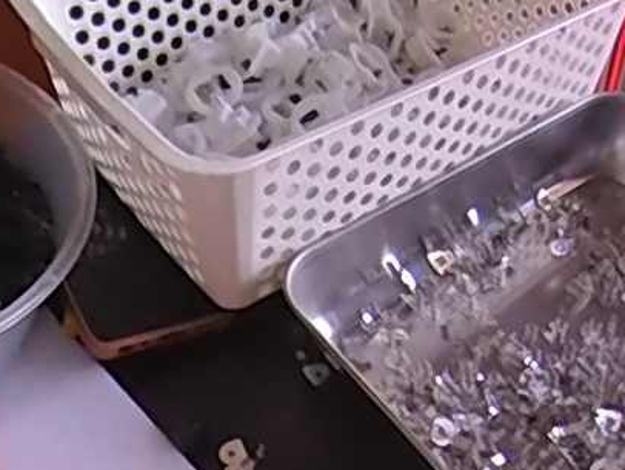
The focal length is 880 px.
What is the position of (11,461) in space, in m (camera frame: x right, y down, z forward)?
(-0.130, 0.098, 0.398)

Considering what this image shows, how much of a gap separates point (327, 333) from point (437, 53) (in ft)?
0.853

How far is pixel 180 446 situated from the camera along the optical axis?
402 millimetres

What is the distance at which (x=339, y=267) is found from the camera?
1.524ft

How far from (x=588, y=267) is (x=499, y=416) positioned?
0.114 meters

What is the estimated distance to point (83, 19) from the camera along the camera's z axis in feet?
1.661

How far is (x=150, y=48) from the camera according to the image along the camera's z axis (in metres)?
0.541

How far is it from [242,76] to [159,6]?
0.063 meters

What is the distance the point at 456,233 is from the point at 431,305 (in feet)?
0.174

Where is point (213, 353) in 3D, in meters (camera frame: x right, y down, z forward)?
(-0.048, 0.059, 0.442)

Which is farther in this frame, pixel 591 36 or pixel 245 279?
pixel 591 36

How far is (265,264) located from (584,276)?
17.4 cm

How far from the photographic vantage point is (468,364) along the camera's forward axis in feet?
1.398

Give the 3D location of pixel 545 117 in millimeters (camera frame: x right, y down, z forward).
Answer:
(135, -68, 500)

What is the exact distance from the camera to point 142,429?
0.409 m

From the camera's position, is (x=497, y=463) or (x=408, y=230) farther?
(x=408, y=230)

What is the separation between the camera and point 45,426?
411mm

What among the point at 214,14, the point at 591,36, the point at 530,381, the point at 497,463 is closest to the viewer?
the point at 497,463

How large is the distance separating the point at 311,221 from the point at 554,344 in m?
0.139

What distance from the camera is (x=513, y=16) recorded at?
58.3 centimetres

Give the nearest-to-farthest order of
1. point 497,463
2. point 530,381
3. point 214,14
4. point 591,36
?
point 497,463 → point 530,381 → point 591,36 → point 214,14

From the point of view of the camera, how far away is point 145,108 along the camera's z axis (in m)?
0.522

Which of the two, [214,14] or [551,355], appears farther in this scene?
[214,14]
